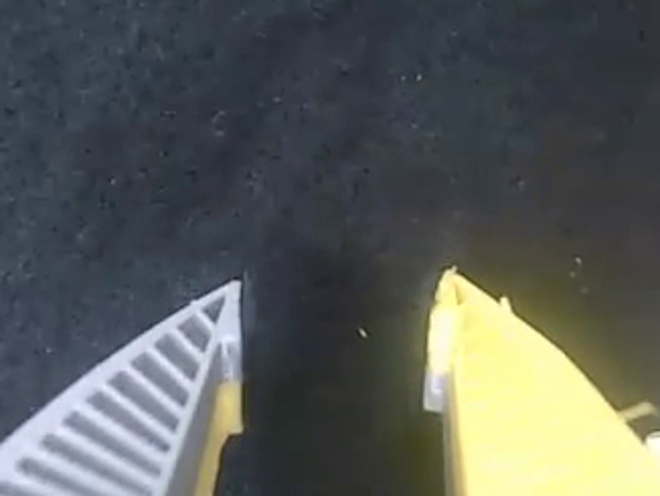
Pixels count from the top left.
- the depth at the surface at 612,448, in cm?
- Approx. 9.7 centimeters.
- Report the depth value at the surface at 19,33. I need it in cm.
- Approx. 13.9 centimeters.
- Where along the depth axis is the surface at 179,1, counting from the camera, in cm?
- Approx. 14.0 centimeters.
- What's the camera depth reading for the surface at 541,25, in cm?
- Approx. 14.5 centimeters.
